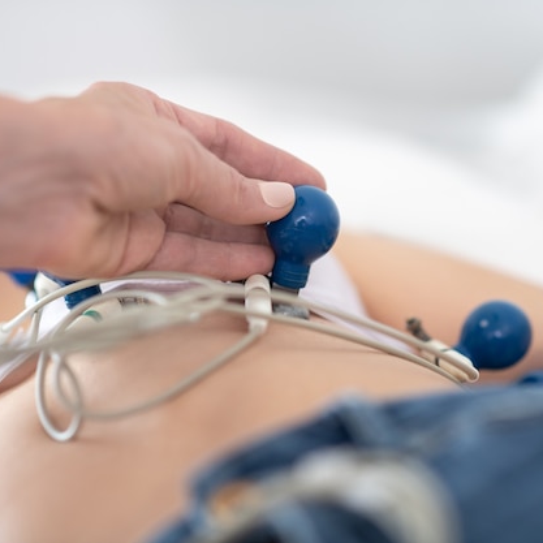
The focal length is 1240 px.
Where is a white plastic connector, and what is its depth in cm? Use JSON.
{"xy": [258, 302], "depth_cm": 53.1}
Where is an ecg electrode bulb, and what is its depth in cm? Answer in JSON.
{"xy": [302, 236], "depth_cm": 54.6}
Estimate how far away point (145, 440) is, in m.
0.47
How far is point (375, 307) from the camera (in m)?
0.70
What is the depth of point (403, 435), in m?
0.40
